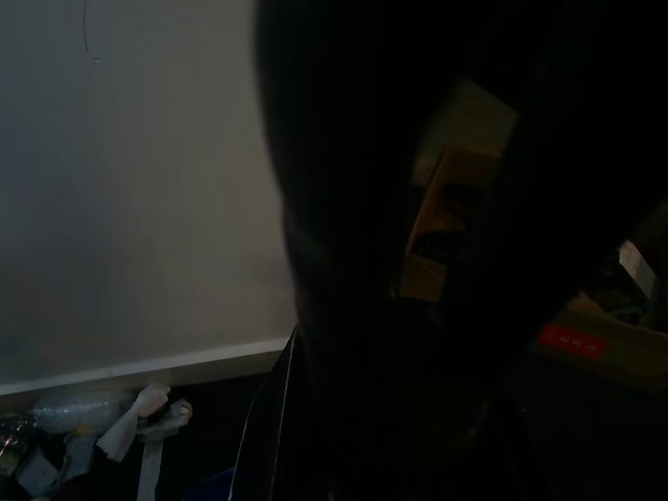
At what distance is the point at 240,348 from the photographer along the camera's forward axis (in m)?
0.666

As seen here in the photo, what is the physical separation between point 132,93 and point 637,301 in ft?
2.662

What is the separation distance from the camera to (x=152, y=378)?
68.4 centimetres

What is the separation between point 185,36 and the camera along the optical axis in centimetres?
28.0

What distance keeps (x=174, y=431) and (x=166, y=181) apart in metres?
0.482

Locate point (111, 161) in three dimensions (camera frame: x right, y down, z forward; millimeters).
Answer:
(-184, -73, 349)

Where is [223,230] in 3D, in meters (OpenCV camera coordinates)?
(-0.112, -0.019, 0.438)

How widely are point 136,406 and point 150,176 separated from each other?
1.513ft

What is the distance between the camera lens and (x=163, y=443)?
679 millimetres

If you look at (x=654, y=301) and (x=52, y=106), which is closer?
(x=52, y=106)

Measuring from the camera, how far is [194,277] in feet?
1.625

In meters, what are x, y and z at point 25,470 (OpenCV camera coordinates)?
(-0.472, 0.343, 0.650)

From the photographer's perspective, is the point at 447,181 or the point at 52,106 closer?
the point at 52,106

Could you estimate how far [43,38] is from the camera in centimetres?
26.7

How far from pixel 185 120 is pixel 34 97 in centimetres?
10.1

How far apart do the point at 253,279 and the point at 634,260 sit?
2.056ft

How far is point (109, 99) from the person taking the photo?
1.004 ft

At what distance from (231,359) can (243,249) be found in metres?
0.279

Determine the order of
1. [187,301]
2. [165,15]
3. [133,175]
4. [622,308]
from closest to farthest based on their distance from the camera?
[165,15], [133,175], [187,301], [622,308]

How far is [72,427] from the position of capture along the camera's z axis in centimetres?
66.8

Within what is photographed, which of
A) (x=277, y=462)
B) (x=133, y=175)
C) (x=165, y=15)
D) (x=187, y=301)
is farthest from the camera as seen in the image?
(x=187, y=301)

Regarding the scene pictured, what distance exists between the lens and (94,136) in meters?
0.328
